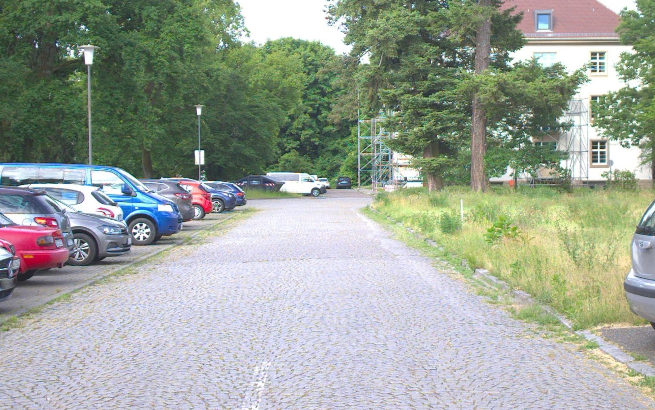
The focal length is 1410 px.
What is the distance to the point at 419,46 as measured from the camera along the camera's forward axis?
75.6m

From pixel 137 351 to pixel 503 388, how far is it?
11.9ft

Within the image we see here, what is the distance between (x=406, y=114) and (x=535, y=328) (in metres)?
61.2

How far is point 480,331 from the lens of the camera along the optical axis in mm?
13926

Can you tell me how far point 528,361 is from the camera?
465 inches

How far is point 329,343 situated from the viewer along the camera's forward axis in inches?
504

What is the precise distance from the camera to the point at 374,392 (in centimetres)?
998

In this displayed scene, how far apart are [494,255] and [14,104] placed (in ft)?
174

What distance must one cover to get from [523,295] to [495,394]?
830 cm

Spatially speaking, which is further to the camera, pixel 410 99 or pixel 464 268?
pixel 410 99

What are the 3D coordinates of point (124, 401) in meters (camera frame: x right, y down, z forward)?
(-1.40, 1.34, 9.68)

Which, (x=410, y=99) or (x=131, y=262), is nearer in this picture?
(x=131, y=262)

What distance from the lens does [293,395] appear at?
9.89m

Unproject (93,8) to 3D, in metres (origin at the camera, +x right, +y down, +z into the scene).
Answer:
(-13.19, -11.02, 79.12)

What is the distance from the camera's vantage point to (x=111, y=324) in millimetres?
15077

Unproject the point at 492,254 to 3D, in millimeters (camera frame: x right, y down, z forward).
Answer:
(2801, 837, 23885)

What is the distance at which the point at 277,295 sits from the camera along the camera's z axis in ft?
58.7

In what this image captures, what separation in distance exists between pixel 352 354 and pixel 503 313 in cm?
446

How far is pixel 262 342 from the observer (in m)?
12.8

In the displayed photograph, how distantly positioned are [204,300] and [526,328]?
4608mm

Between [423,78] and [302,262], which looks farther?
[423,78]

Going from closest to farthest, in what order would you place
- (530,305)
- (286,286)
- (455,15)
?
(530,305), (286,286), (455,15)

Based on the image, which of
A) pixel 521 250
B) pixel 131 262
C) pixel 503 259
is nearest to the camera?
pixel 503 259
